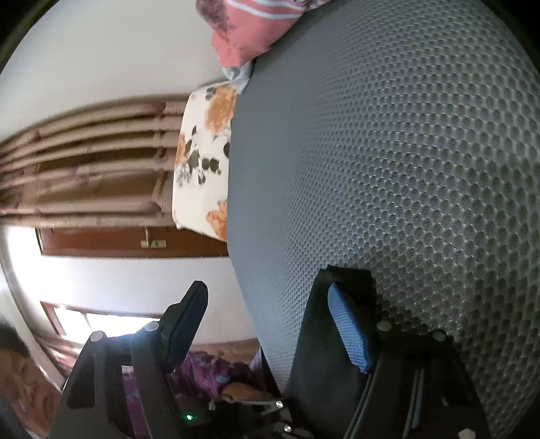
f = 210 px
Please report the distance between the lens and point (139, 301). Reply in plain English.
Point (139, 301) lies at roughly 1255 mm from the camera.
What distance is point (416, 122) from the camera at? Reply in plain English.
Point (416, 122) appears at a camera distance of 68 mm.
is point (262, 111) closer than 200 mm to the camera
Nope
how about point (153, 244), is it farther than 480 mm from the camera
Yep
